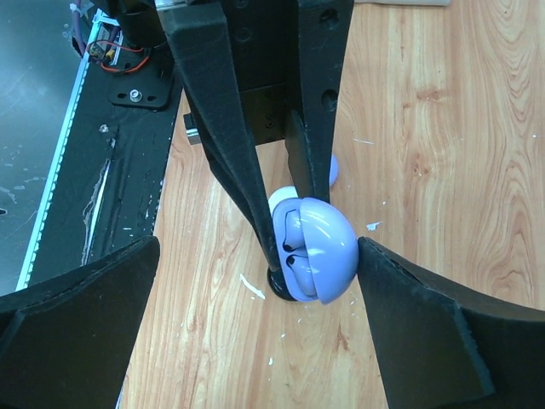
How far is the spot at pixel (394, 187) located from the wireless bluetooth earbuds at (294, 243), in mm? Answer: 237 mm
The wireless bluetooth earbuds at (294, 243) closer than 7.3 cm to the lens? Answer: no
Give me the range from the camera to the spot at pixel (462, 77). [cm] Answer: 37.7 cm
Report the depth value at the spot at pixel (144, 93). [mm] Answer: 376 mm
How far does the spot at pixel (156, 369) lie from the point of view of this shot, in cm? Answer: 31.5 cm
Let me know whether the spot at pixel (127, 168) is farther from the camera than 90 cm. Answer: no
